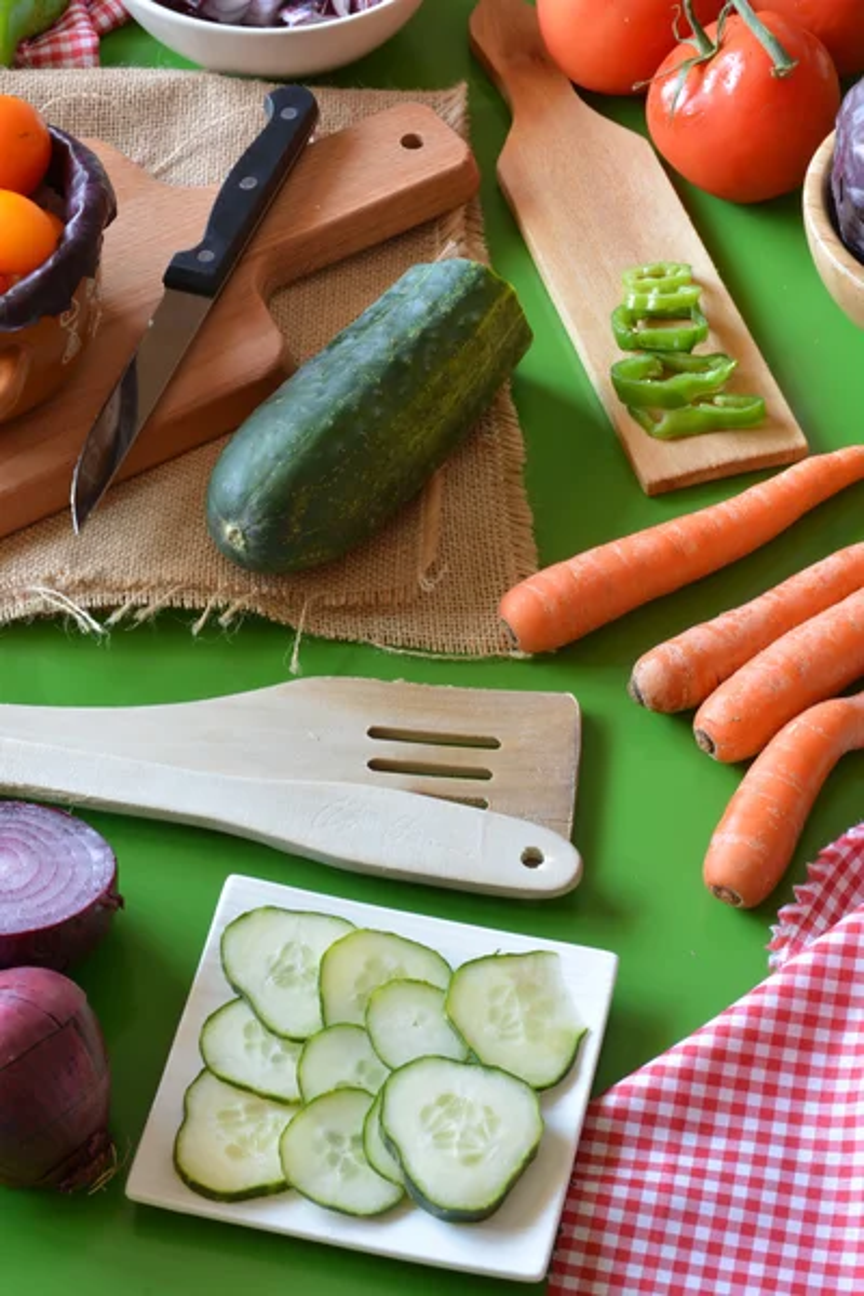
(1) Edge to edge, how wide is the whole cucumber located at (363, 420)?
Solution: 6.5 cm.
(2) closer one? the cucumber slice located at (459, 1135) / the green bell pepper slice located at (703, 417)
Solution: The cucumber slice.
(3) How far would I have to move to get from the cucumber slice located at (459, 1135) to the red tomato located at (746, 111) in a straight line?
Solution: 50.5 cm.
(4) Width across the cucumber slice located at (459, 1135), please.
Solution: 5.3 cm.
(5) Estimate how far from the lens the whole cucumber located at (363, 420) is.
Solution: 103.4 cm.
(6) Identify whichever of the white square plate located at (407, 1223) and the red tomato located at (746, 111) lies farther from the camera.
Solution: The red tomato.
